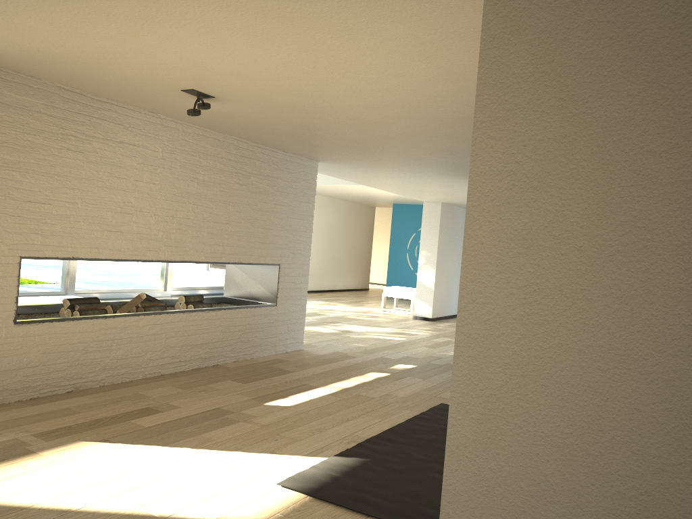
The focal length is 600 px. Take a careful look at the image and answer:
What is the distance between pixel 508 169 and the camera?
1.56 m

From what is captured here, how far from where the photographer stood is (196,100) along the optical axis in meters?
3.63

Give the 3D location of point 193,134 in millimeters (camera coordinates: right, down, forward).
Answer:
(-1193, -916, 4691)

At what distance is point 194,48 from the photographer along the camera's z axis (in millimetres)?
2755

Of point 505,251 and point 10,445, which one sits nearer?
point 505,251

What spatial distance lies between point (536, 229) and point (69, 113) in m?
3.27

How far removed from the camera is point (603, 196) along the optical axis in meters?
1.44

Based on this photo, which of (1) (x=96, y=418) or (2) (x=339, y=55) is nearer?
(2) (x=339, y=55)

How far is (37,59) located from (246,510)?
251 centimetres

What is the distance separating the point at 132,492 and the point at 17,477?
0.52 meters

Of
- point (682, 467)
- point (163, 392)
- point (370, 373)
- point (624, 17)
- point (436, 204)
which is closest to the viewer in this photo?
point (682, 467)

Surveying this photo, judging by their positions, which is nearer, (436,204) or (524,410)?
(524,410)

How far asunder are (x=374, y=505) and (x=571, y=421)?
1.35 meters

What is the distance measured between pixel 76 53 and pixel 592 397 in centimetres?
282

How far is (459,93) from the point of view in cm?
315

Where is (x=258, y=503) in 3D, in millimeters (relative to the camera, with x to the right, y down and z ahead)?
(-367, 1054, 2513)

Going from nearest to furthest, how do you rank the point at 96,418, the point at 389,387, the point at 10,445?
the point at 10,445 < the point at 96,418 < the point at 389,387

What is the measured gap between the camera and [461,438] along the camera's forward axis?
160 centimetres

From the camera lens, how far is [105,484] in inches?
101

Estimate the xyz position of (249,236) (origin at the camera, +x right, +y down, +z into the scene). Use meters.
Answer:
(-0.86, -0.14, 5.36)

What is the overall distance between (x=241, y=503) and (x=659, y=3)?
2.28m

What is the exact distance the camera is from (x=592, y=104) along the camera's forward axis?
1.46 meters

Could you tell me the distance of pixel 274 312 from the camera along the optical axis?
5.77 metres
